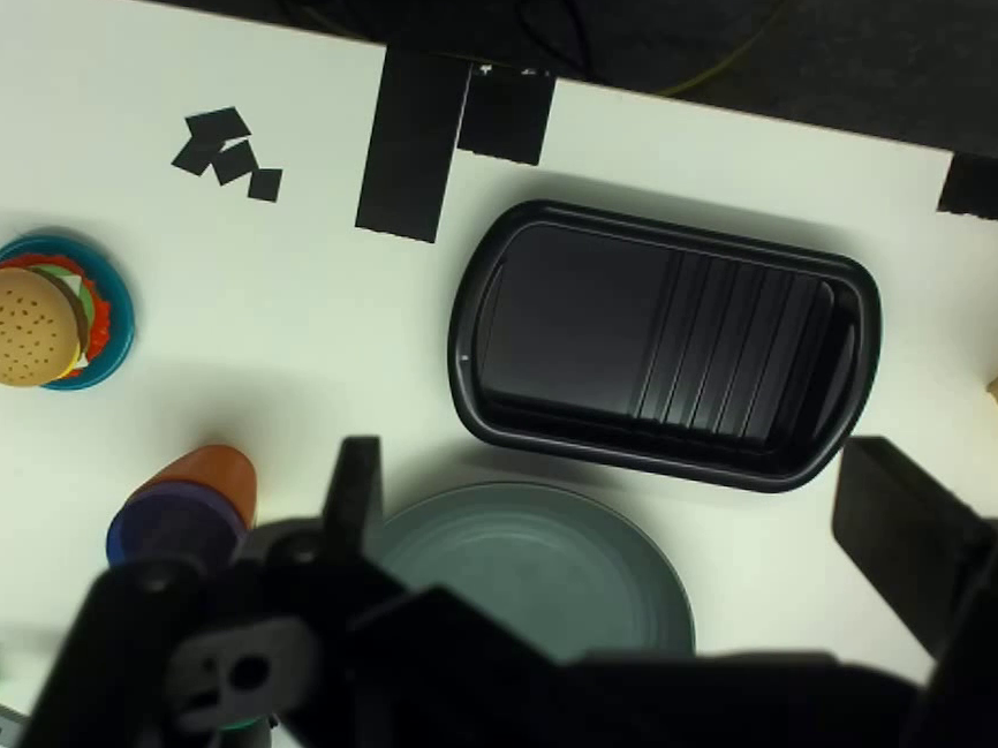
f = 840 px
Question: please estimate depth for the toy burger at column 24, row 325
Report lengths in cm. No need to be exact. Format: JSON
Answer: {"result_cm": 47}

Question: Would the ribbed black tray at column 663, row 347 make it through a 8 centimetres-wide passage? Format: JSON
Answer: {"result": false}

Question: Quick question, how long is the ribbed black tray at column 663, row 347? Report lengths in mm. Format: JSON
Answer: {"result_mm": 261}

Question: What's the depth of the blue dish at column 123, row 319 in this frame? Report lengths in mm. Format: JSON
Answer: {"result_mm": 524}

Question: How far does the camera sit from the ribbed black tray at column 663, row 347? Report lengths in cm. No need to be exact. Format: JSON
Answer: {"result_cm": 53}

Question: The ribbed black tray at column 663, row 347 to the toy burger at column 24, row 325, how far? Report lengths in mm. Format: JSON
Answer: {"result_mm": 377}

